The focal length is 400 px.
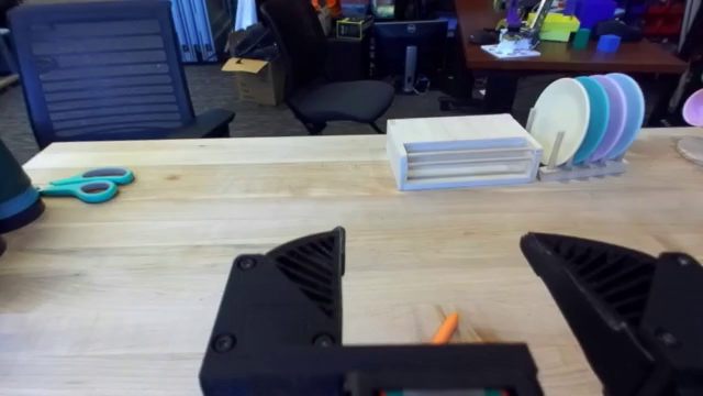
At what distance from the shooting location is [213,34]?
10.311 feet

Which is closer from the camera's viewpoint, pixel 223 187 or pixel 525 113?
pixel 223 187

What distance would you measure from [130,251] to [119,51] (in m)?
0.820

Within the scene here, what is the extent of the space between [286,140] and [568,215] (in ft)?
1.386

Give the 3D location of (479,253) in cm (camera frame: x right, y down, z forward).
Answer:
(14.0, 5.5, 42.7)

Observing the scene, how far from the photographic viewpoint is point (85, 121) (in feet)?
3.490

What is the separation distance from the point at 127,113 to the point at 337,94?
104.2 cm

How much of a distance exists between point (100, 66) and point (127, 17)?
0.478 ft

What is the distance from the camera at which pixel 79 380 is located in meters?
0.318

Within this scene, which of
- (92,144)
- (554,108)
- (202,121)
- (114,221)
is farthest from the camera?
(202,121)

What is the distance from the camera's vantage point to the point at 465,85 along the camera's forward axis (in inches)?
111.27

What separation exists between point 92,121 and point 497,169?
1.043 metres

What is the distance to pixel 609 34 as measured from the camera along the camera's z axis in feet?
4.926

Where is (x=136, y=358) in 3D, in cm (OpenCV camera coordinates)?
(-17.6, 12.9, 33.3)

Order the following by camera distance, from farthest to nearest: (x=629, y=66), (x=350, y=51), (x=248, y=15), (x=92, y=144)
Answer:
(x=350, y=51)
(x=248, y=15)
(x=629, y=66)
(x=92, y=144)

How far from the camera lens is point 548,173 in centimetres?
53.6

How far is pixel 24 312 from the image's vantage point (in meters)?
0.373

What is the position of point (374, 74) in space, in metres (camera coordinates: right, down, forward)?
(0.227, -1.126, 3.525)

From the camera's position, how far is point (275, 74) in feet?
8.656

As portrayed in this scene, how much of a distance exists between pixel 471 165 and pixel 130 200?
453 mm

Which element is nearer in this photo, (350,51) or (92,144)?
(92,144)

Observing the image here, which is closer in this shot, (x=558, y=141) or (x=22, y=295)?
(x=22, y=295)

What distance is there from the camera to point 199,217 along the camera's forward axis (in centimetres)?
49.0
